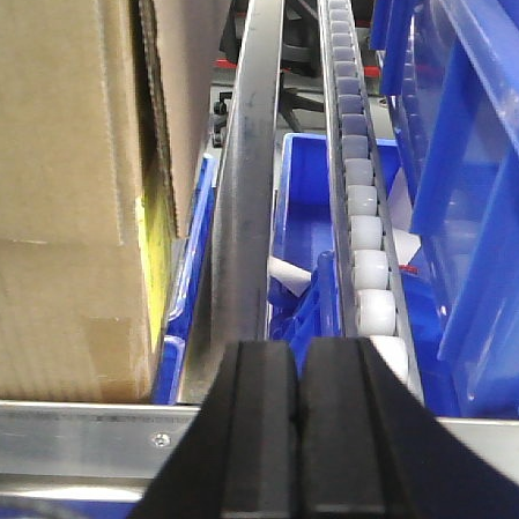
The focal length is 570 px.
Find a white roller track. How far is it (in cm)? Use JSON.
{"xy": [368, 254], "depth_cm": 38.7}
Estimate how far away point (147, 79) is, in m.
0.197
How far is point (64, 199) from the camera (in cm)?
18.6
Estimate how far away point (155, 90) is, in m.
0.199
